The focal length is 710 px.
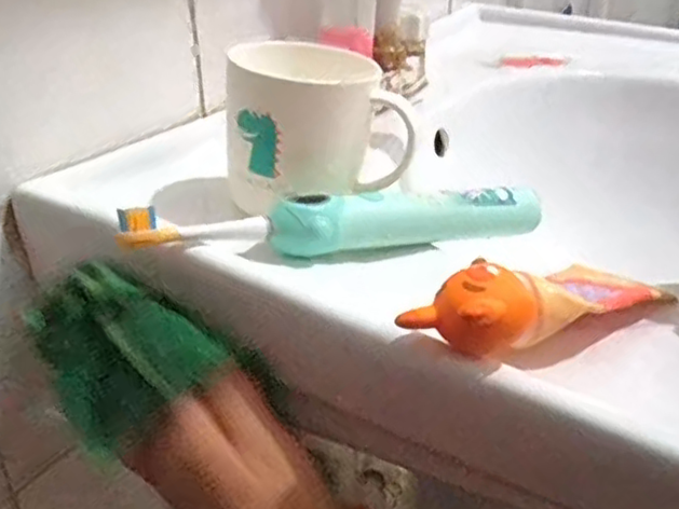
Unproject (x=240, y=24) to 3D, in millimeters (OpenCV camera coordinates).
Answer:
(-67, -155, 480)

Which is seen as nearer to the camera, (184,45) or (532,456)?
(532,456)

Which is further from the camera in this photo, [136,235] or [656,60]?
[656,60]

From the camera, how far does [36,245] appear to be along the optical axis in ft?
1.240

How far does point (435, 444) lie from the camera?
0.939ft

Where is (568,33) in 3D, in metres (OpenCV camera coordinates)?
(0.235, -0.227, 0.737)

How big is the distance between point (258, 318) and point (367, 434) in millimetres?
68

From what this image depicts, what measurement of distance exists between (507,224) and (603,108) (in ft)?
1.000

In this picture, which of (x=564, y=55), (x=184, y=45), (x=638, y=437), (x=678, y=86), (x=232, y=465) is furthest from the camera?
(x=564, y=55)

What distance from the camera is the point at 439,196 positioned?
1.207 ft

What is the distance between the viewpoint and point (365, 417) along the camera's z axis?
301mm

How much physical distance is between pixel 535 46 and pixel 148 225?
559mm

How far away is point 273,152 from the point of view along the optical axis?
0.356m

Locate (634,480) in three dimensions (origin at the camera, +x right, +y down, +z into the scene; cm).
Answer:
(9.9, 7.6, 24.2)

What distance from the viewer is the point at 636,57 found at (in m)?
0.669

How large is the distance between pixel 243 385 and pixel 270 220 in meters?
0.076

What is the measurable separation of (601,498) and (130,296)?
0.701 ft

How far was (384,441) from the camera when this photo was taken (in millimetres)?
304

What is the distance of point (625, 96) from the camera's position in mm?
636

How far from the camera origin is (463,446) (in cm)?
27.8

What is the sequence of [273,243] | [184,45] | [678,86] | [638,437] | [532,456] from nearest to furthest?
[638,437], [532,456], [273,243], [184,45], [678,86]

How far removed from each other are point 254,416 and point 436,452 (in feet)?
0.257

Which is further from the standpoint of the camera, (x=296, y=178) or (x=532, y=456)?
(x=296, y=178)
